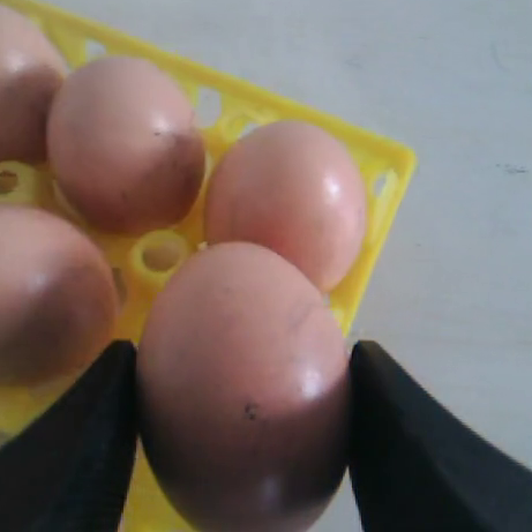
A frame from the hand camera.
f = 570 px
required jaw opening for the seated egg	3.9 centimeters
the seated egg near (122, 139) to the brown egg near (244, 383) dist	7.2 centimeters
depth reading for the brown egg	8.8 centimeters
